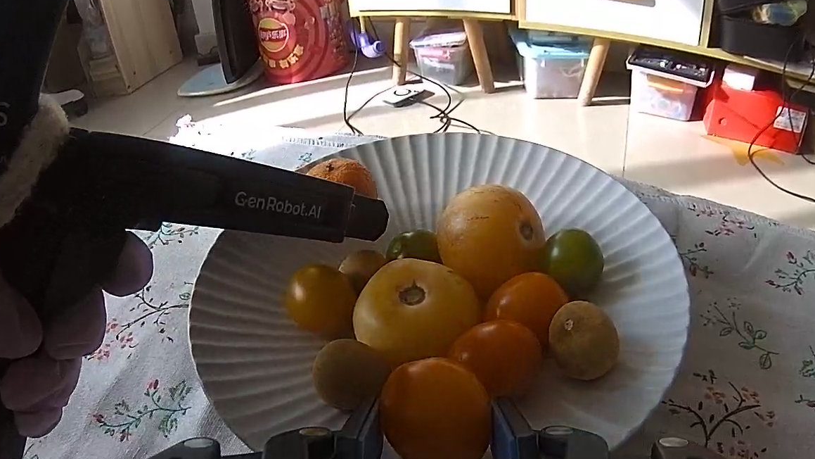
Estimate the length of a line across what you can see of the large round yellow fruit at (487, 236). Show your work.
Real span: about 4.6 cm
Edge pixels: (444, 263), (535, 208)
Apparent span = sqrt((535 - 444)^2 + (263 - 208)^2) = 106 px
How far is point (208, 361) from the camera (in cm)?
18.2
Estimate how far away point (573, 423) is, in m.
0.165
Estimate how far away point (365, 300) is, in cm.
20.0
